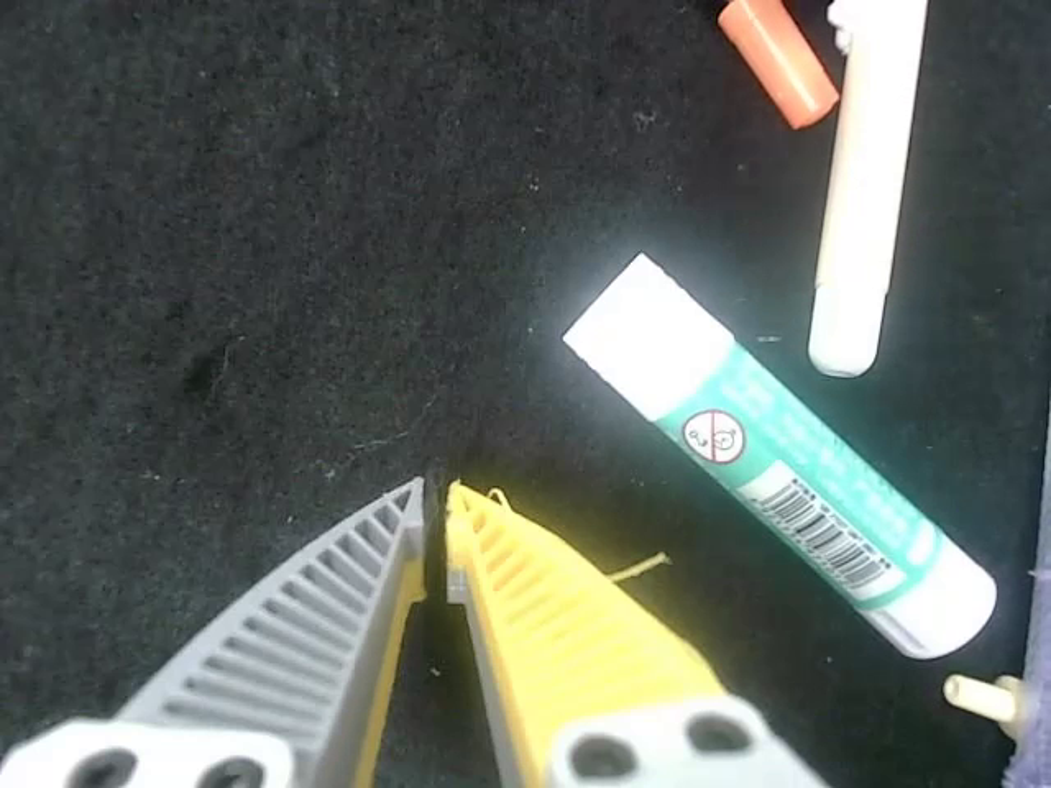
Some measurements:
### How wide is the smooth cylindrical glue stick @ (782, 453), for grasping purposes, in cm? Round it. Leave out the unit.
2

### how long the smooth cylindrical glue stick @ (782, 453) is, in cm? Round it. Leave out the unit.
8

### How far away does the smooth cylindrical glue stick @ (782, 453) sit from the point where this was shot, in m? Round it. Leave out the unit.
0.12

